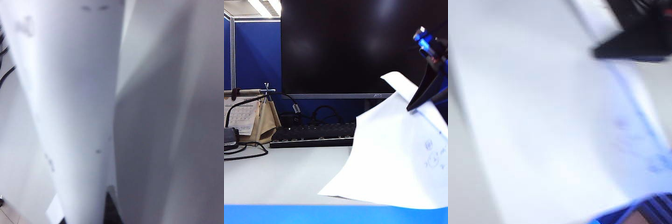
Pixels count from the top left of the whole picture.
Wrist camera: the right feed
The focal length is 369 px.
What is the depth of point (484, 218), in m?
0.309
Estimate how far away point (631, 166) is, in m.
0.374
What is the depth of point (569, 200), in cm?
35.0
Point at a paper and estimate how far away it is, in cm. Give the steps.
Pixel: (540, 112)
Edge pixels: (466, 117), (621, 60)
Span in the image = sqrt((621 - 466)^2 + (117 - 60)^2) = 165 px
Actual span ≈ 16.6 cm
Distance from the camera = focal length * actual span / span in the image = 369 * 16.6 / 165 = 37.1 cm
